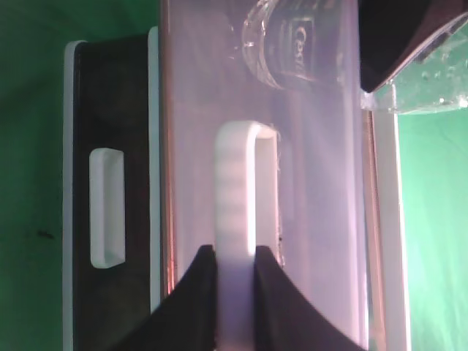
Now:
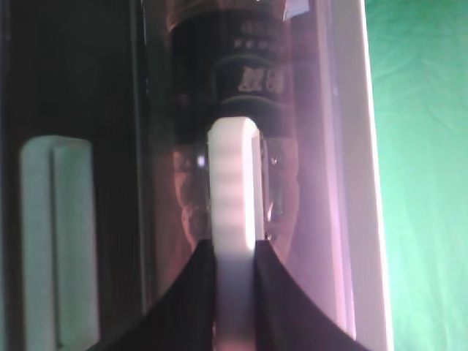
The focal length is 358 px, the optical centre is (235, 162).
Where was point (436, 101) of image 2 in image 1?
[450, 127]
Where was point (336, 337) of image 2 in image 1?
on the gripper
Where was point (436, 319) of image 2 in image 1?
[447, 300]
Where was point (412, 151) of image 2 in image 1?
[431, 166]
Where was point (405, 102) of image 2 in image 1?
[425, 127]
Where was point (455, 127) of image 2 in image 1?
[465, 149]
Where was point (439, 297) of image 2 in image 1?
[450, 282]
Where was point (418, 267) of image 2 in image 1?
[434, 258]
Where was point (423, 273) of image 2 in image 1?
[438, 263]
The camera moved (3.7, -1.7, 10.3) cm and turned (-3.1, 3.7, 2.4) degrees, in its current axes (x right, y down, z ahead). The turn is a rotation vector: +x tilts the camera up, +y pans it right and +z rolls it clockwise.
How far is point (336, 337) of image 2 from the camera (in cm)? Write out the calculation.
Match in image 1: it moves with the camera, so can't triangulate
Depth by eye ~ 6.9 cm
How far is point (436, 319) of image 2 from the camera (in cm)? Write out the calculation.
Match in image 1: (447, 300)
Lens distortion: small
Without the rotation = (447, 300) rotated by (3.1, -3.7, -2.4) degrees = (418, 266)
Shift in y = 266 - 319 = -53 px
Pixels from centre = 266 - 162 = 104 px
Depth = (focal length * move down - pixels from centre * move ahead) / shift = (358 * (-1.7) - 104 * 10.3) / (-53) = (-608.6 - 1071.2) / (-53) = -1679.8 / (-53) = 31.7 cm
